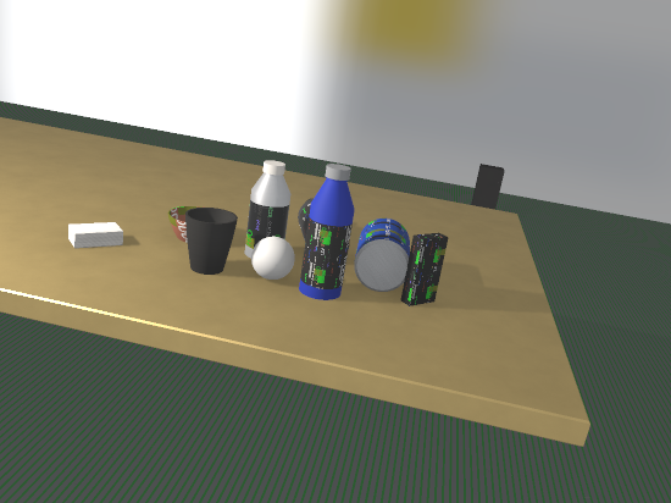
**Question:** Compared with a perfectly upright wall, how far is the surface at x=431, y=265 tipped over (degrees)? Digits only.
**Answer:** 0

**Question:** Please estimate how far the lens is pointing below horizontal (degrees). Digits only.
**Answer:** 20

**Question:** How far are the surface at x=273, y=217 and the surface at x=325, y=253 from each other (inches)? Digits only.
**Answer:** 5.1

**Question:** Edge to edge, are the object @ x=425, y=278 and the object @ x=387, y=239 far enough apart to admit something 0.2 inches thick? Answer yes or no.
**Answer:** yes

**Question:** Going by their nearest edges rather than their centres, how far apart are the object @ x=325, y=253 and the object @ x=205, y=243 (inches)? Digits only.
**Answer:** 3.7

